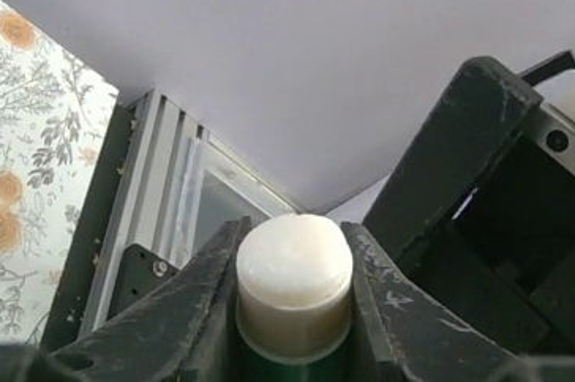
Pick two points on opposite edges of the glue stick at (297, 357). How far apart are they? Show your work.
Actual span ≈ 1.5 cm
Edges: (245, 357), (345, 357)
Span in pixels = 345 − 245 = 100 px
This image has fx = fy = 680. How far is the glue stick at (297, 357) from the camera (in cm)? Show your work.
Depth = focal length × actual span / span in pixels = 680 × 1.5 / 100 = 10.2 cm
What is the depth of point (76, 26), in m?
0.716
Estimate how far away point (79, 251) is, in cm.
59.8
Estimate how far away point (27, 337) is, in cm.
51.6
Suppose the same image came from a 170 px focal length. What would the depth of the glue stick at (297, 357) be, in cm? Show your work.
Depth = focal length × actual span / span in pixels = 170 × 1.5 / 100 = 2.5 cm
